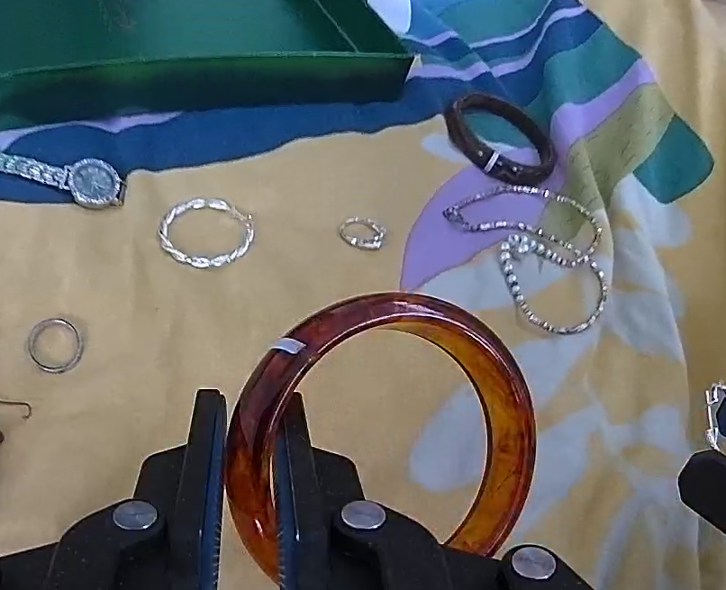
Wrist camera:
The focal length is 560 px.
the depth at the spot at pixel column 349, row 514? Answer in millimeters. About 82 millimeters.
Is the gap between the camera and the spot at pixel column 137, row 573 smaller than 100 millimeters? Yep.
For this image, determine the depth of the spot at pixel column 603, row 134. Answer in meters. About 0.330 meters.
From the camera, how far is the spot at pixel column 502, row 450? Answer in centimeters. About 13.4 centimeters.
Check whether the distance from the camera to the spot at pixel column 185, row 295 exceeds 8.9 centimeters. Yep.
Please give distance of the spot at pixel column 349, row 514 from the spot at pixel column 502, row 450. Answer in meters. About 0.064 meters.
